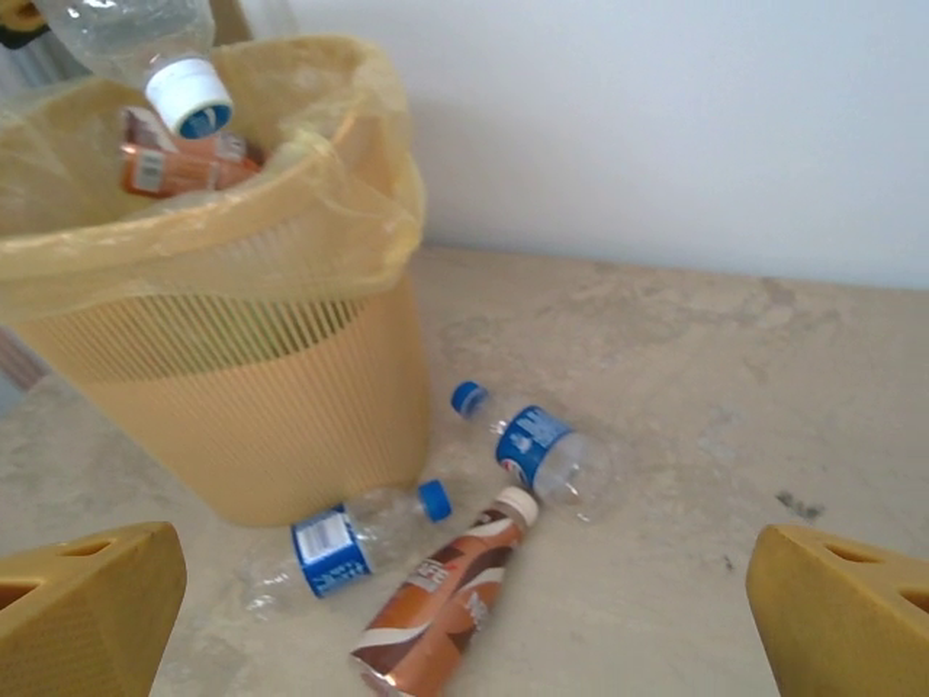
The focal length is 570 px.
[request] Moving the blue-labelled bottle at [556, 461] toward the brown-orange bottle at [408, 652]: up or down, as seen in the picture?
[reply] down
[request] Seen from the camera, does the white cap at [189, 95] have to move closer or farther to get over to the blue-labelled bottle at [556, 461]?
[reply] farther
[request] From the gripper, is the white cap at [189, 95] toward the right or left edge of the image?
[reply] left
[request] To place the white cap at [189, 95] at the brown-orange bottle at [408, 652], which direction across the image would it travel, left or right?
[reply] right
